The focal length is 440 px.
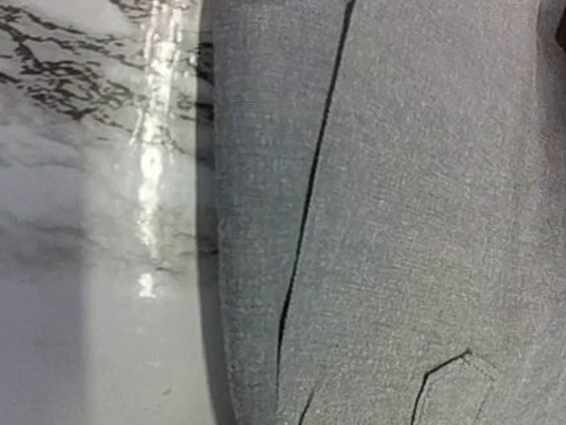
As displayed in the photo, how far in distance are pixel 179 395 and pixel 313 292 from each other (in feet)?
0.116

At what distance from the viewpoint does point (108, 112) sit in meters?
0.074

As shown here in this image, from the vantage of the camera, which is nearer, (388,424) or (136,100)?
(136,100)

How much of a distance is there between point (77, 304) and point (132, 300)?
1.1cm

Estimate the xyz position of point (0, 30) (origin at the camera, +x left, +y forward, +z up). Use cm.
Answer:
(5.0, 6.3, 3.3)

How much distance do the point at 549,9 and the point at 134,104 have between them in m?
0.131

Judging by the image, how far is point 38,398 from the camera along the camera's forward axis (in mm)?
72

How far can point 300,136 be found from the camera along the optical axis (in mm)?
86

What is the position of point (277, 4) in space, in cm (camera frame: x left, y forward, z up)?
(0.1, 8.0, 4.0)

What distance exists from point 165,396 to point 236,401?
0.60 inches

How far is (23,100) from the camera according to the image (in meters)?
0.067

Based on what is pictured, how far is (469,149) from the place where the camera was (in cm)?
10.5

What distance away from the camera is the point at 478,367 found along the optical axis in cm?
11.8

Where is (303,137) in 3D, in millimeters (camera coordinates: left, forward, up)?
(-4, 86, 15)

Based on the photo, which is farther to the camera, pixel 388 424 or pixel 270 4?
pixel 388 424

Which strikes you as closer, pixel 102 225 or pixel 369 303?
pixel 102 225

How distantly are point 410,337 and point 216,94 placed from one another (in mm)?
72

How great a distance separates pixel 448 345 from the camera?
0.360ft

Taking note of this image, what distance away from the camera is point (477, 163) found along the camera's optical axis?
0.350 ft

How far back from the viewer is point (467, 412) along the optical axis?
0.119 m

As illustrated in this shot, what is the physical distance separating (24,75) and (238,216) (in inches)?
1.88
